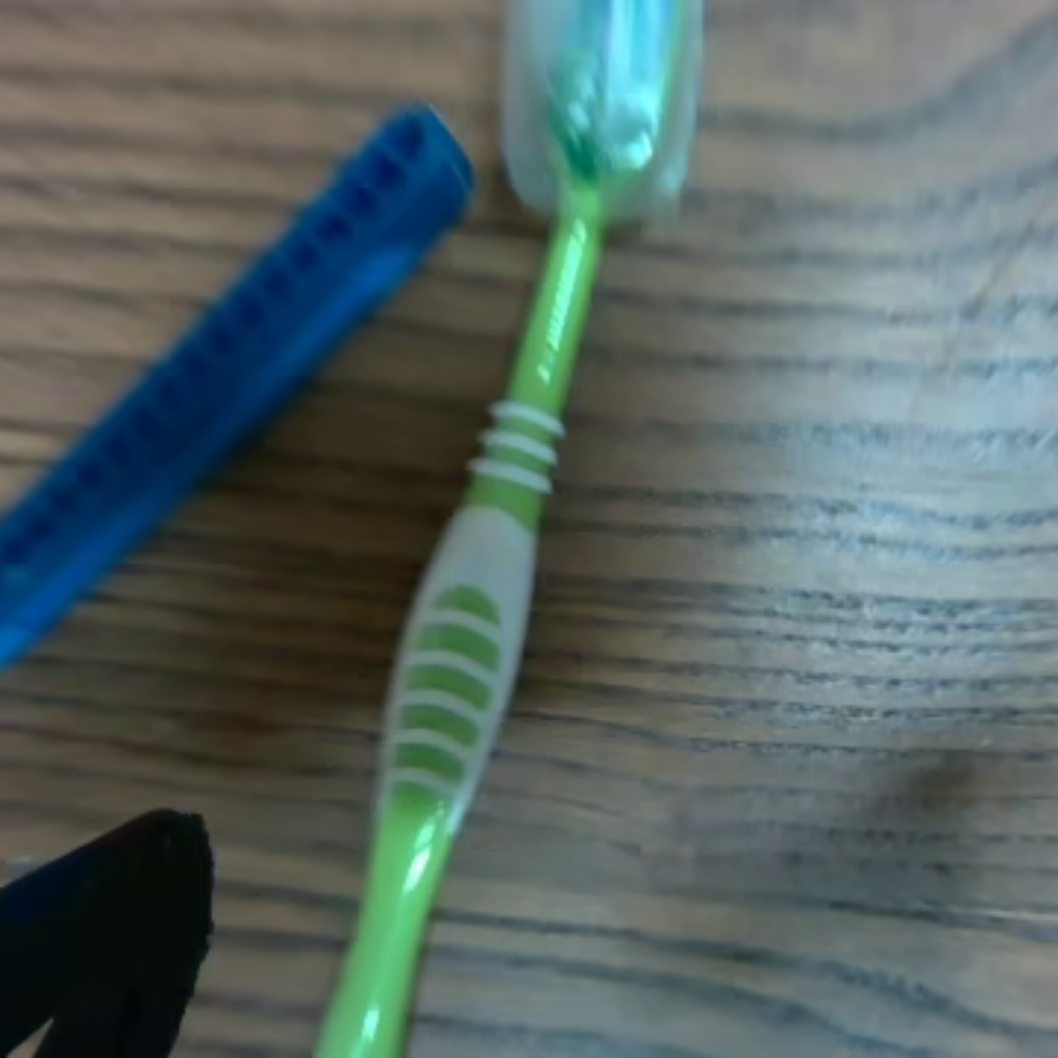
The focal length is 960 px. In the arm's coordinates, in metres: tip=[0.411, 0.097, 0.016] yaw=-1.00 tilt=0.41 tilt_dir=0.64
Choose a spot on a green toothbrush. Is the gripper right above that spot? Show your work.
Green toothbrush: at (471, 630)
Going straight down, the gripper lands at: (643, 788)
Offset right in the image ≈ -0.019 m
Offset up in the image ≈ 0.022 m
Image right, in the arm's axes = (cos(yaw), sin(yaw)) = (cos(-1.00), sin(-1.00)) = (0.540, -0.841)
Image up, in the arm's axes = (-sin(yaw), cos(yaw)) = (0.841, 0.540)
Move = offset right × image right + offset up × image up = -0.019 × (0.540, -0.841) + 0.022 × (0.841, 0.540) = (0.008, 0.028) m
Goal = tip + move = (0.411, 0.097) + (0.008, 0.028) = (0.419, 0.125) m
Length of the move = √(0.008² + 0.028²) = 0.029 m
Lined up (within 0.02 m)? 0.029 ≥ 0.02, so no
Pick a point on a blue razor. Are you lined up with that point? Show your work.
Blue razor: at (145, 474)
Going straight down, the gripper lands at: (643, 788)
Offset right in the image ≈ -0.059 m
Offset up in the image ≈ 0.039 m
Image right, in the arm's axes = (cos(yaw), sin(yaw)) = (cos(-1.00), sin(-1.00)) = (0.540, -0.841)
Image up, in the arm's axes = (-sin(yaw), cos(yaw)) = (0.841, 0.540)
Move = offset right × image right + offset up × image up = -0.059 × (0.540, -0.841) + 0.039 × (0.841, 0.540) = (0.001, 0.071) m
Goal = tip + move = (0.411, 0.097) + (0.001, 0.071) = (0.412, 0.168) m
Length of the move = √(0.001² + 0.071²) = 0.071 m
Lined up (within 0.02 m)? 0.071 ≥ 0.02, so no
